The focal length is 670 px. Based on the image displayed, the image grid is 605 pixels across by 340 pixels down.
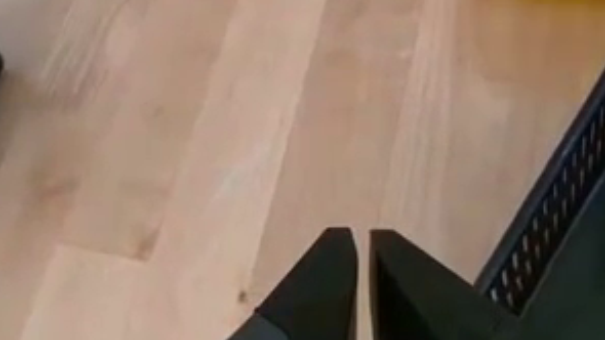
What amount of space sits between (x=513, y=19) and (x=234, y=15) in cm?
13.4

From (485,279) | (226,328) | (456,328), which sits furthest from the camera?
(226,328)

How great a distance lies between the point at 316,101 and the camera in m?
0.303

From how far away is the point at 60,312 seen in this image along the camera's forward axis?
0.285m

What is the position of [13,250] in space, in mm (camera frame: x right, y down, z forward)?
(-131, 37, 301)

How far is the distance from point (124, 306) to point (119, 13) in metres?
0.156

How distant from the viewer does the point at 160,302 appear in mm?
279

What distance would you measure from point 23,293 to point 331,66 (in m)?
0.171

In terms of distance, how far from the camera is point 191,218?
11.47 inches

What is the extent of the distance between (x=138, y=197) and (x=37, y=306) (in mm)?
63

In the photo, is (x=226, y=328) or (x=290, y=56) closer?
(x=226, y=328)

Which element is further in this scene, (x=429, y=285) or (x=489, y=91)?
(x=489, y=91)

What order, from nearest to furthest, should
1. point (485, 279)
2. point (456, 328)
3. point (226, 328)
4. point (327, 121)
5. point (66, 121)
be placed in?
point (456, 328) < point (485, 279) < point (226, 328) < point (327, 121) < point (66, 121)

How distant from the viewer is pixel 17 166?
31.9 cm

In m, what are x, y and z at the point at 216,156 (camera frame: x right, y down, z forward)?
(-0.039, -0.006, 0.301)

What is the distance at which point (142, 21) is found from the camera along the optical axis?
0.340 meters

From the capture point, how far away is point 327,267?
3.47 inches

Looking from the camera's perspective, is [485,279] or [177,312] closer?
[485,279]

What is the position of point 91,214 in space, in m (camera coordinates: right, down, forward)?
(-0.096, 0.020, 0.302)

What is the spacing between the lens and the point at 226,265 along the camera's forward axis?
0.918 feet

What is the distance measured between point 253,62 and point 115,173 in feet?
0.272

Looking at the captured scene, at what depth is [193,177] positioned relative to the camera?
29.9 cm

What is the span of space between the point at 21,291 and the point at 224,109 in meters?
0.121
